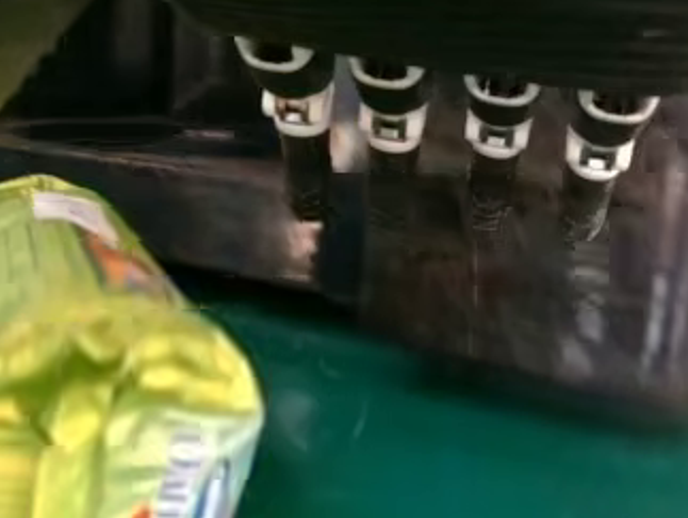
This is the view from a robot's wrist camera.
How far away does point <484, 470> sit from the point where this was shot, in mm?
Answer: ~180 mm
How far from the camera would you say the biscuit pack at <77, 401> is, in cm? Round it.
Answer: ~10 cm
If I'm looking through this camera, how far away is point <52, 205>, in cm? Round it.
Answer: ~18 cm
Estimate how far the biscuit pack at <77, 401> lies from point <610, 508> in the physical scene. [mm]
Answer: ~118 mm
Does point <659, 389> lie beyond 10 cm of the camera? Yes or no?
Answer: Yes
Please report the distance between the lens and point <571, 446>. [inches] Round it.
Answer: ~8 in
